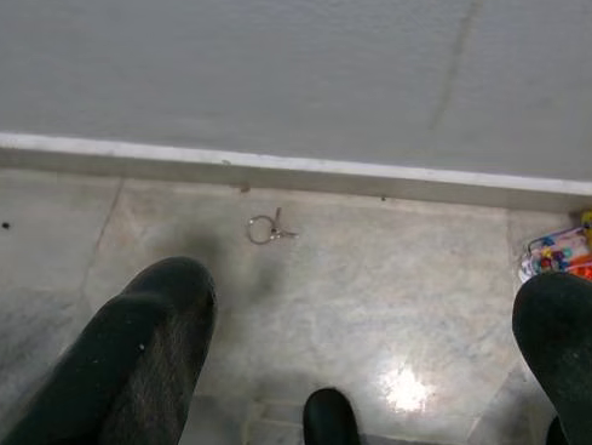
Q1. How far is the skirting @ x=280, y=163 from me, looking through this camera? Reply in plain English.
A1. 63.6 centimetres, roughly.

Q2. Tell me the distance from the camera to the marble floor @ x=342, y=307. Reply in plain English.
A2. 67.2 centimetres.

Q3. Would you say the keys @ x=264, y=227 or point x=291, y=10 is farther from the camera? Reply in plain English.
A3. My answer is the keys @ x=264, y=227.

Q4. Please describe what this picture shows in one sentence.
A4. The picture shows a small ring of keys lying on a pale, marble-like floor near a grey wall, with dark gripper parts in the foreground and a colourful item at the right edge.

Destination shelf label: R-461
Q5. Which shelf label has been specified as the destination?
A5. The specified destination shelf label is R-461.

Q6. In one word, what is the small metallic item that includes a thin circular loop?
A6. Keys

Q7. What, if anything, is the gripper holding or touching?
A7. Nothing visible.

